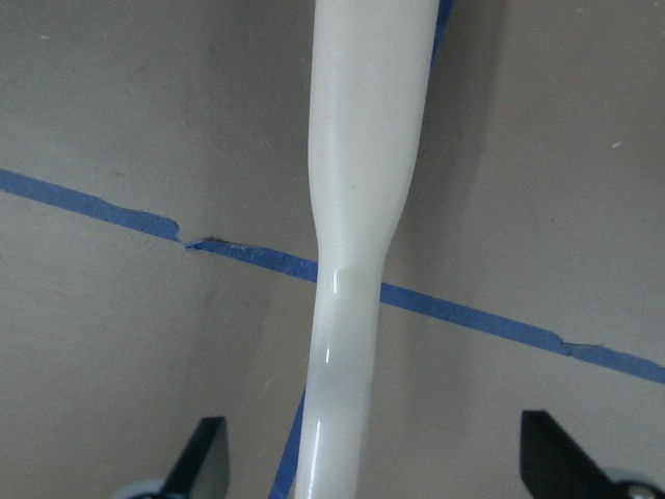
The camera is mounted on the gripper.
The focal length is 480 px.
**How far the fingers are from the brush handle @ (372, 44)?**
Around 0.124 m.

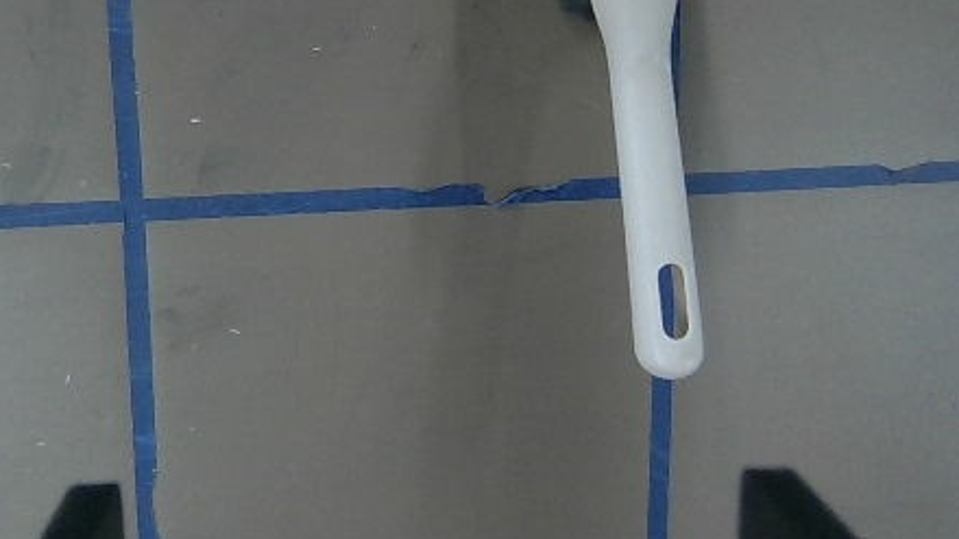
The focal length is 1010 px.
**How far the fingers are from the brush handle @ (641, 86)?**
Around 0.260 m.

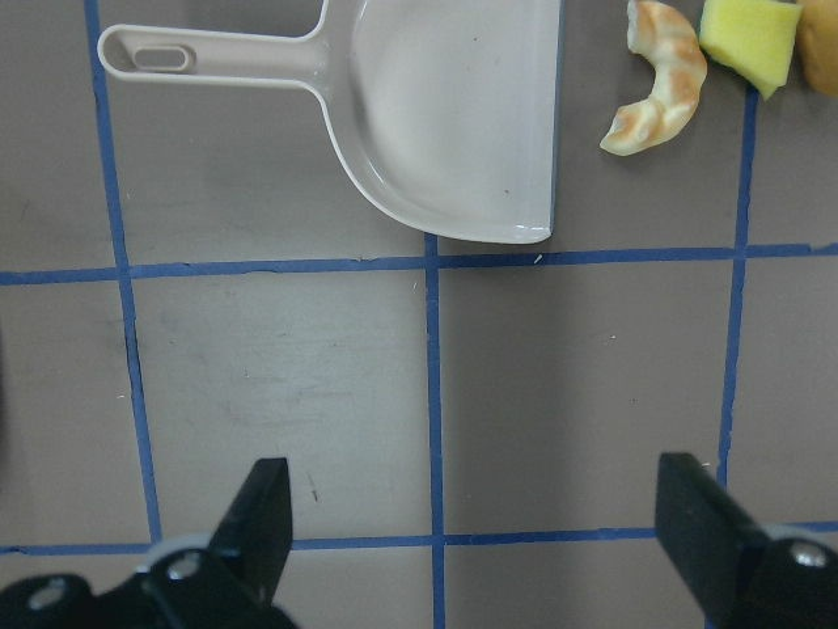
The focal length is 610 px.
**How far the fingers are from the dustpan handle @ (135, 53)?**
Around 0.348 m.

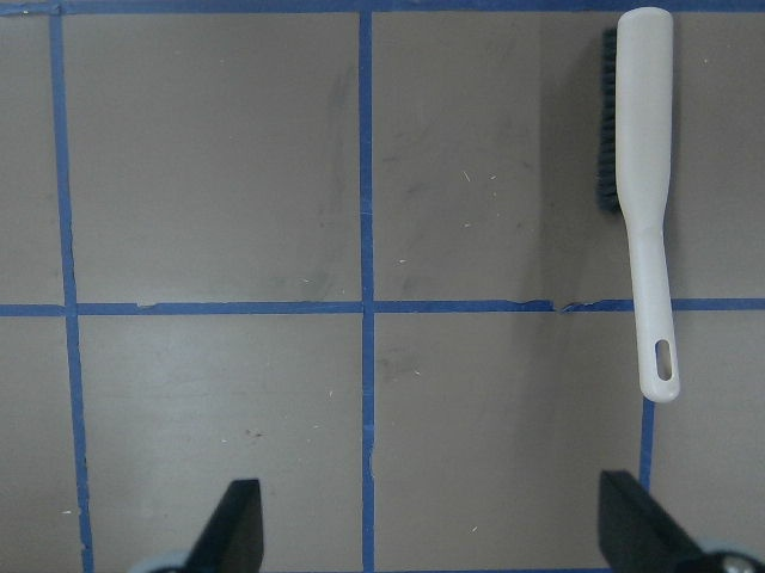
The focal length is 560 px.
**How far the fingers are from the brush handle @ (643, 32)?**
Around 0.365 m.

